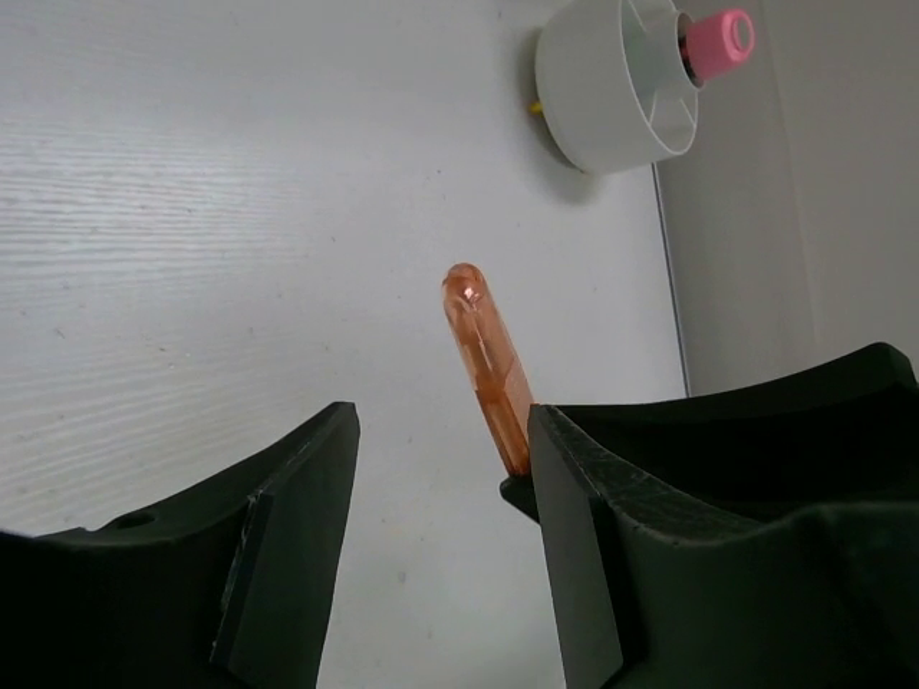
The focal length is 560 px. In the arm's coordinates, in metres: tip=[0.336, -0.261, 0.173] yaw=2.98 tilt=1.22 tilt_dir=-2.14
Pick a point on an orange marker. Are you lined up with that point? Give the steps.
Orange marker: pixel (483, 340)
Spot straight below the gripper: (194, 425)
Offset right in the picture ~ 0.023 m
Offset up in the picture ~ 0.023 m
Picture right, in the arm's axes = (cos(yaw), sin(yaw)) = (cos(2.98), sin(2.98)) = (-0.987, 0.161)
Picture up, in the arm's axes = (-sin(yaw), cos(yaw)) = (-0.161, -0.987)
Move = offset right * picture right + offset up * picture up = 0.023 * (-0.987, 0.161) + 0.023 * (-0.161, -0.987) = (-0.026, -0.019) m
Target = tip + move = (0.336, -0.261) + (-0.026, -0.019) = (0.310, -0.280) m
Distance to move = sqrt((-0.026)**2 + (-0.019)**2) = 0.032 m
Lined up (within 0.02 m)? 0.032 >= 0.02, so no
